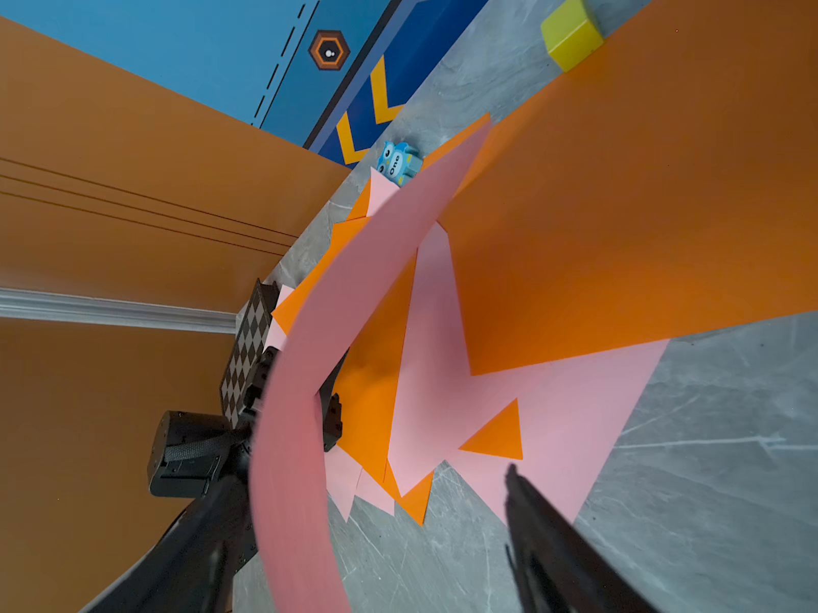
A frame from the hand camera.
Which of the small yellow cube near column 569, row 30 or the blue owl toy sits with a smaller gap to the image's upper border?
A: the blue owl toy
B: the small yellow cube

B

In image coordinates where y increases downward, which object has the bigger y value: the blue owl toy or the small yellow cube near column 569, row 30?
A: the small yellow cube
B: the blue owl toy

B

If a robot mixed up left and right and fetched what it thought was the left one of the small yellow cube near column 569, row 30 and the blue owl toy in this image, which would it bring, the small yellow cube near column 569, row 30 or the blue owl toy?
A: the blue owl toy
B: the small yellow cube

B

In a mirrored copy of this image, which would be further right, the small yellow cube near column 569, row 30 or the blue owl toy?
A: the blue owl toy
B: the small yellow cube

A

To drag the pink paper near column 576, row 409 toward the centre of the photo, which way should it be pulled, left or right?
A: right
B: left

B

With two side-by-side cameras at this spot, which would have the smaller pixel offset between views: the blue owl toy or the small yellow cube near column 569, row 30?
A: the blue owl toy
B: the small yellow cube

A

